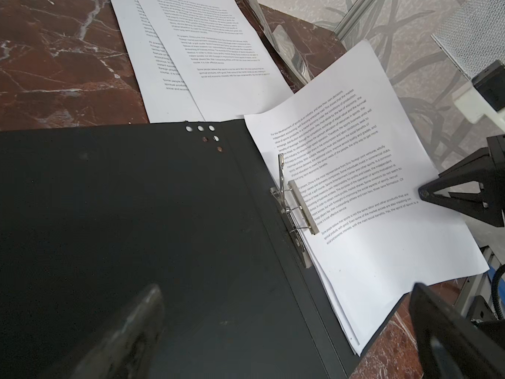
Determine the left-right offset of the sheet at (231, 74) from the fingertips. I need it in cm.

Something like 8.2 centimetres to the left.

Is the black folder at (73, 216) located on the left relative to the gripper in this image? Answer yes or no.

Yes.

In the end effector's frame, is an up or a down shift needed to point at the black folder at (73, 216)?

Shift down.

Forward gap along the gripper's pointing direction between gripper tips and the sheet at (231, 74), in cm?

The sheet at (231, 74): 35.2 centimetres.

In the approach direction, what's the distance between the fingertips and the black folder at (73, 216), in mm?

96 millimetres or so.

